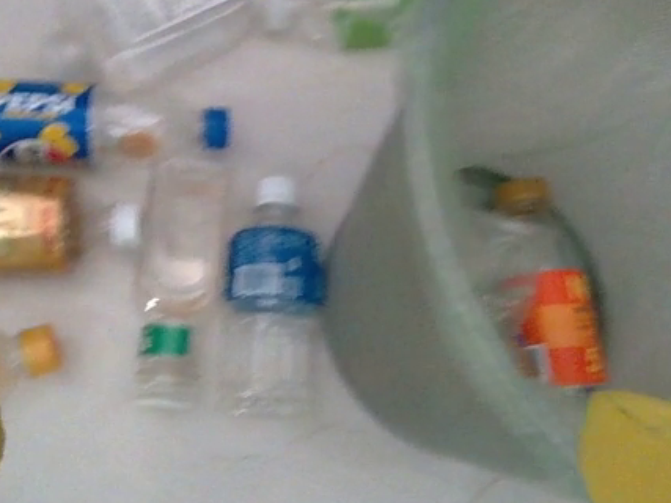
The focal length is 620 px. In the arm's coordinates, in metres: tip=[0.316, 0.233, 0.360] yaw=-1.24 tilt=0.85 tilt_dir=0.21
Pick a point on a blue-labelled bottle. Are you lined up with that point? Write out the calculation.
Blue-labelled bottle: at (274, 266)
Going straight down, the gripper lands at: (215, 433)
Offset right in the image ≈ 0.031 m
Offset up in the image ≈ 0.098 m
Image right, in the arm's axes = (cos(yaw), sin(yaw)) = (cos(-1.24), sin(-1.24)) = (0.325, -0.946)
Image up, in the arm's axes = (-sin(yaw), cos(yaw)) = (0.946, 0.325)
Move = offset right × image right + offset up × image up = 0.031 × (0.325, -0.946) + 0.098 × (0.946, 0.325) = (0.103, 0.003) m
Target = tip + move = (0.316, 0.233) + (0.103, 0.003) = (0.419, 0.236) m
Length of the move = √(0.103² + 0.003²) = 0.103 m
Lined up (within 0.02 m)? 0.103 ≥ 0.02, so no
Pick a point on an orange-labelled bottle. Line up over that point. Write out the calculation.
Orange-labelled bottle: at (553, 315)
Going straight down, the gripper lands at: (215, 433)
Offset right in the image ≈ 0.218 m
Offset up in the image ≈ 0.074 m
Image right, in the arm's axes = (cos(yaw), sin(yaw)) = (cos(-1.24), sin(-1.24)) = (0.325, -0.946)
Image up, in the arm's axes = (-sin(yaw), cos(yaw)) = (0.946, 0.325)
Move = offset right × image right + offset up × image up = 0.218 × (0.325, -0.946) + 0.074 × (0.946, 0.325) = (0.141, -0.182) m
Target = tip + move = (0.316, 0.233) + (0.141, -0.182) = (0.457, 0.051) m
Length of the move = √(0.141² + (-0.182)²) = 0.230 m
Lined up before moving (within 0.02 m)? 0.230 ≥ 0.02, so no
